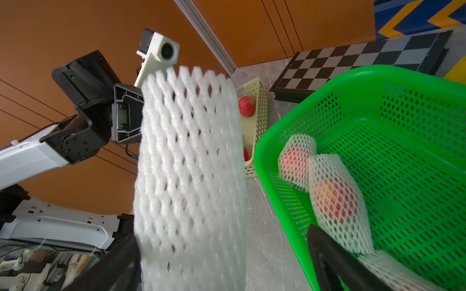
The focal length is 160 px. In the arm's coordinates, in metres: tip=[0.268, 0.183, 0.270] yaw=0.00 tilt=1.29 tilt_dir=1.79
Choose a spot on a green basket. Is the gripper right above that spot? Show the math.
Green basket: pixel (386, 116)
Where the gripper would land: (229, 235)
Offset right in the image: about 0.177 m
Offset up in the image: about 0.207 m
Image right, in the arm's axes = (cos(yaw), sin(yaw)) = (cos(0.00), sin(0.00)) = (1.000, 0.000)
Image up, in the arm's axes = (-sin(yaw), cos(yaw)) = (0.000, 1.000)
Move = offset right * image right + offset up * image up = 0.177 * (1.000, 0.000) + 0.207 * (0.000, 1.000) = (0.177, 0.207) m
New position = tip + move = (0.268, 0.183) + (0.177, 0.207) = (0.445, 0.390) m
Length of the move = sqrt(0.177^2 + 0.207^2) = 0.272 m
Lined up (within 0.02 m)? 0.272 >= 0.02, so no
